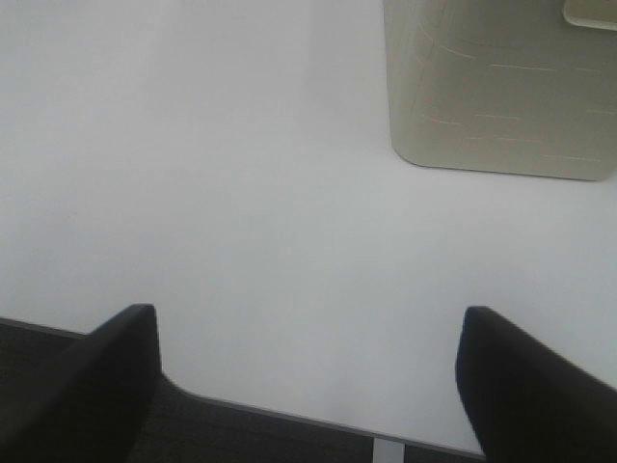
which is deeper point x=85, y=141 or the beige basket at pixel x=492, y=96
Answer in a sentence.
Looking at point x=85, y=141 and the beige basket at pixel x=492, y=96, the one further back is point x=85, y=141.
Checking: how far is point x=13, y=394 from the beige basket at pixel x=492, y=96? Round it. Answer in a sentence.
The real-world distance between point x=13, y=394 and the beige basket at pixel x=492, y=96 is approximately 38 cm.
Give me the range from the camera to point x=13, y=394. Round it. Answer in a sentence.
In camera coordinates, point x=13, y=394 has a depth of 8 cm.
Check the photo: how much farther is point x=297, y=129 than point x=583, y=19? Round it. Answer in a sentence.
From the camera, point x=297, y=129 is more distant than point x=583, y=19 by 18 cm.
